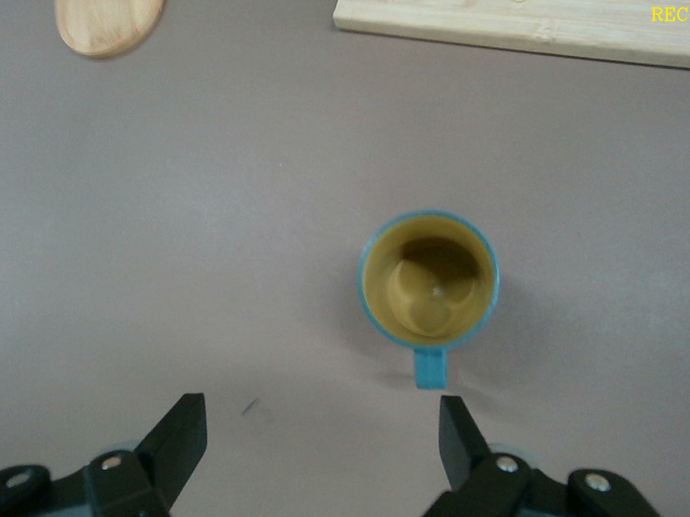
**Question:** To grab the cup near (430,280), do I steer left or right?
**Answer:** right

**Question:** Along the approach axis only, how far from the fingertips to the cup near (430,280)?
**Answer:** 16.8 cm

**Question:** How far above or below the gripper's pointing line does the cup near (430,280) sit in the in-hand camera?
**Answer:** up 3.4 cm

